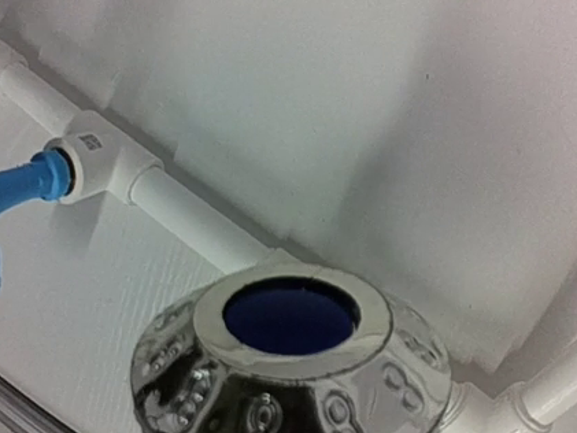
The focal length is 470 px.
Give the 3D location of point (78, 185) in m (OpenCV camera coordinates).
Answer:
(-0.112, -0.017, 0.236)

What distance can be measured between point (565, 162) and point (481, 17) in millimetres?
98

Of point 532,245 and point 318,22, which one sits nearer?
point 532,245

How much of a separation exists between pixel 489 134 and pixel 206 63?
176 mm

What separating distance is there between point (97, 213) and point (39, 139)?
0.079m

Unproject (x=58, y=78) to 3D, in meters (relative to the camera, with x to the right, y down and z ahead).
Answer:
(-0.168, -0.102, 0.308)

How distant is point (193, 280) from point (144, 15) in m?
0.182

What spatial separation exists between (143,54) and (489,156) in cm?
22.7

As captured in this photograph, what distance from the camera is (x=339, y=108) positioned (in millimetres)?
265

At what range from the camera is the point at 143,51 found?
0.963 ft

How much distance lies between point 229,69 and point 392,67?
0.098 meters

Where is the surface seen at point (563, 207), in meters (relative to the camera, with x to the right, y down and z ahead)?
(0.155, -0.006, 0.236)

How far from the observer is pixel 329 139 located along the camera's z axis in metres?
0.265

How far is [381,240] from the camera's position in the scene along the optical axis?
25.7cm

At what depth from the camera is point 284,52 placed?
0.273 m

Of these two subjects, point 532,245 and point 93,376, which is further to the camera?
point 93,376

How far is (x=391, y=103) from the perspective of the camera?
25.9cm

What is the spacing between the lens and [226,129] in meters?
0.279

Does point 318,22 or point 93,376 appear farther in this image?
point 93,376

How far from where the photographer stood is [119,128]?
0.295 m

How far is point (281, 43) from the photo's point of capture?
27.4 cm

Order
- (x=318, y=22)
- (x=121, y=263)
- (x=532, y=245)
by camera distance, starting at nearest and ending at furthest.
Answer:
(x=532, y=245) < (x=318, y=22) < (x=121, y=263)

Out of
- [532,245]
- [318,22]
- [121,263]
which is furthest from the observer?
[121,263]
